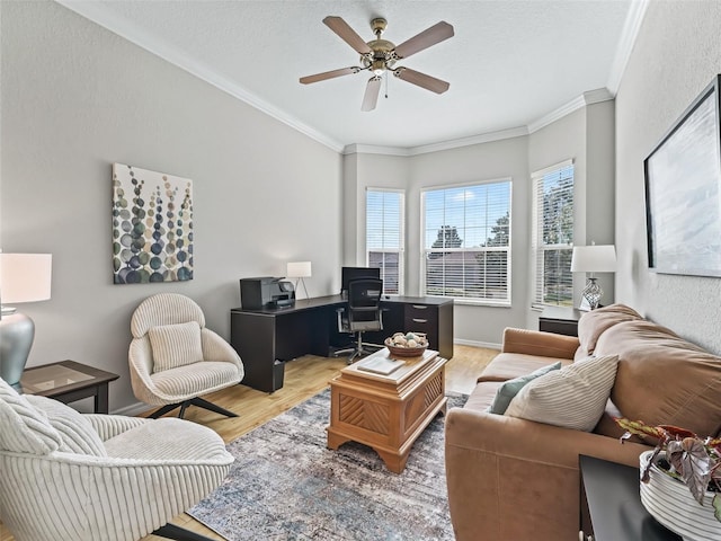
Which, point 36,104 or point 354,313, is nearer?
point 36,104

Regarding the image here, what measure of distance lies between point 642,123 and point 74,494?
3.46 metres

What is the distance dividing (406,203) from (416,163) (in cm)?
63

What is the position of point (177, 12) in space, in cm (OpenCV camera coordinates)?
(-132, -186, 245)

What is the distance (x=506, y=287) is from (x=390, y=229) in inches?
75.7

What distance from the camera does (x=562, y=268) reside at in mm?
4031

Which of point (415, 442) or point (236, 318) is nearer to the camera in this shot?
point (415, 442)

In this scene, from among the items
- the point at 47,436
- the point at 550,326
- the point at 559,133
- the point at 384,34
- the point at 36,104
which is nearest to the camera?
the point at 47,436

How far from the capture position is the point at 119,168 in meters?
2.54

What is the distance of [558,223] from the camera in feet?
13.4

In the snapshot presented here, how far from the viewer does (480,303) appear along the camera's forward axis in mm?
4848

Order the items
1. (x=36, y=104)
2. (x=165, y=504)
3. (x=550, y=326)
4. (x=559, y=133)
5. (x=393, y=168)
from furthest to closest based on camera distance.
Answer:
1. (x=393, y=168)
2. (x=559, y=133)
3. (x=550, y=326)
4. (x=36, y=104)
5. (x=165, y=504)

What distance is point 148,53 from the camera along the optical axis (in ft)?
8.98

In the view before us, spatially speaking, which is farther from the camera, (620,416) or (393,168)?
(393,168)

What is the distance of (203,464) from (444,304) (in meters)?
3.30

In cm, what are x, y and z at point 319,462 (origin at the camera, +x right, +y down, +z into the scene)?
(-25, 117, 206)

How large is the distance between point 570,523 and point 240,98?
4079mm

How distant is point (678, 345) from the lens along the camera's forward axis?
4.13 feet

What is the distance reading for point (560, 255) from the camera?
4.07 metres

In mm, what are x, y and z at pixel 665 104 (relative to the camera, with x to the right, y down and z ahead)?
(1619, -883, 1799)

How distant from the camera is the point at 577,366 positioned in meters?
1.30

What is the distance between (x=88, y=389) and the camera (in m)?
1.83

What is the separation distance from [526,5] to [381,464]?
320 cm
